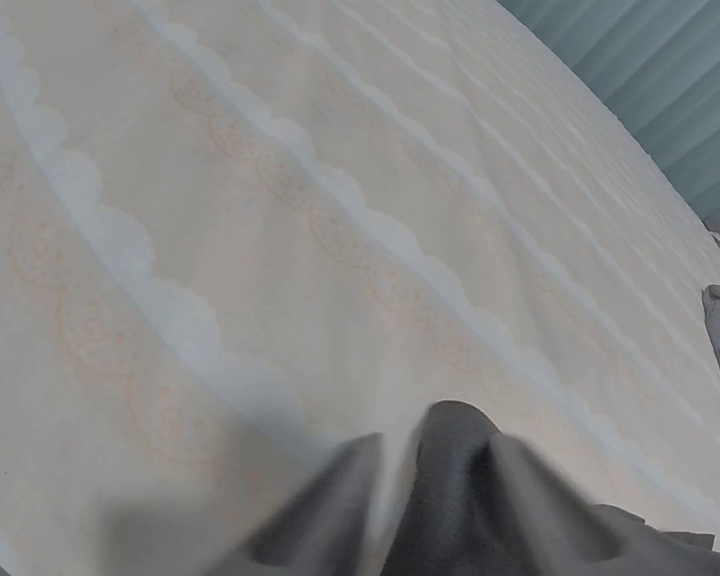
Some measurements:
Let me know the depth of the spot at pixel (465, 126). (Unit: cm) From the viewpoint of this photo, the spot at pixel (465, 126) is 21.0cm away.
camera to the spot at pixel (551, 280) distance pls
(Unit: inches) Seen from the camera, the spot at pixel (551, 280) lies at a depth of 6.7in.
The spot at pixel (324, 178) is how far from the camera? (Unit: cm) Measured from the camera, the spot at pixel (324, 178) is 13.5cm away.
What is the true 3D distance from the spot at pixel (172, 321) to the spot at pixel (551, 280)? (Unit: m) The spot at pixel (551, 280) lies at a distance from the spot at pixel (172, 321) of about 0.176m.
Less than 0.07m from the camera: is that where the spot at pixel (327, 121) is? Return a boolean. False
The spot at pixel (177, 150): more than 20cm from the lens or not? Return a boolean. False
